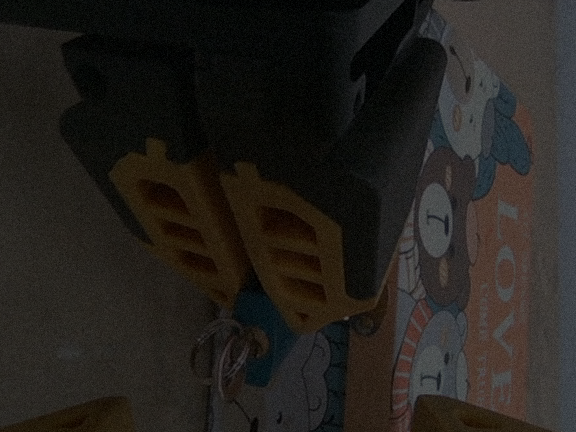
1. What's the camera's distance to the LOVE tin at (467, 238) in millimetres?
Around 183 mm.
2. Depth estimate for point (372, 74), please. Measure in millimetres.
Around 86 mm.
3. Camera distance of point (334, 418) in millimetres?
Around 146 mm.
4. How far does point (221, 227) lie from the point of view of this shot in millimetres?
Around 95 mm.
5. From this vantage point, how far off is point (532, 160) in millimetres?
Around 242 mm.
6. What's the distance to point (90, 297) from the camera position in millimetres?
Around 153 mm.
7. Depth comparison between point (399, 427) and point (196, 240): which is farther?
Point (399, 427).
